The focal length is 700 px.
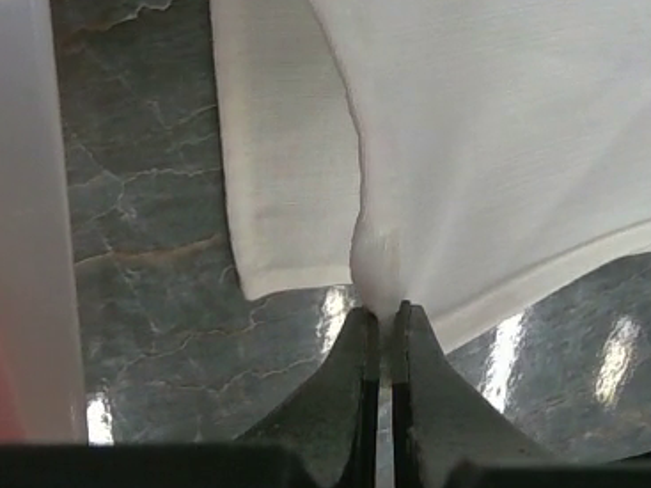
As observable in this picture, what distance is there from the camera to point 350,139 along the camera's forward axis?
0.221 metres

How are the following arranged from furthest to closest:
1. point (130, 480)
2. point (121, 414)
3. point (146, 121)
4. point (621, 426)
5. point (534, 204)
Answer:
point (621, 426) > point (121, 414) > point (534, 204) > point (146, 121) > point (130, 480)

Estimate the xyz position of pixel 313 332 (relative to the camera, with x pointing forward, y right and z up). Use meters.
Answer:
(0.264, -0.004, -0.033)

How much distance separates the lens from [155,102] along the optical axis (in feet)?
0.653

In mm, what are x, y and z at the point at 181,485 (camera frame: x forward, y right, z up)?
(35, -7, -12)

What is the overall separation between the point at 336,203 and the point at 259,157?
0.105 feet

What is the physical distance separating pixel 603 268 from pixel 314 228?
5.21 inches

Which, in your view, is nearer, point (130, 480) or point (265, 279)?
point (130, 480)

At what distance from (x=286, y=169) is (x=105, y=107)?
0.183ft

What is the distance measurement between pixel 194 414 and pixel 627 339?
0.200 metres

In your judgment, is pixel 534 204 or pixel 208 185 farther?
pixel 534 204

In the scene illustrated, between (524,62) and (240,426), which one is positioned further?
(240,426)

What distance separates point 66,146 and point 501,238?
0.144 m

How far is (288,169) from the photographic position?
222 millimetres

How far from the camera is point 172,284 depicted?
0.774 feet

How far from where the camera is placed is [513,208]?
23.8 centimetres

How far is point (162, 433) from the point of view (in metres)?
0.275

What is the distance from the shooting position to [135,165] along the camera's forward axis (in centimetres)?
20.9

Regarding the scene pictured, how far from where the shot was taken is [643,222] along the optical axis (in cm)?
26.7

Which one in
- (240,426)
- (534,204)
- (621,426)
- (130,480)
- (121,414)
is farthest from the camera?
(621,426)

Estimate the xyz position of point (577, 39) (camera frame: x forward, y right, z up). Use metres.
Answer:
(0.215, 0.081, 0.066)

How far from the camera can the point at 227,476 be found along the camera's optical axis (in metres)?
0.035

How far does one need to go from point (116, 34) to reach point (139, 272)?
78 millimetres
